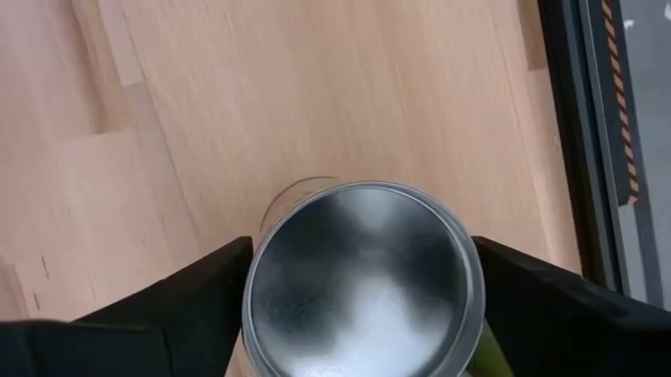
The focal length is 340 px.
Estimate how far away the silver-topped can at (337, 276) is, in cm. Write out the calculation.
True span ~ 6.6 cm
Endpoints: (247, 276), (482, 276)
Span in pixels = 482 - 247 = 235 px
Distance from the camera = focal length * true span / span in pixels = 340 * 6.6 / 235 = 9.5 cm
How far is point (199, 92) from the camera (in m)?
0.177
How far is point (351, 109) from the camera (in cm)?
18.9
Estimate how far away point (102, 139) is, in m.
0.213
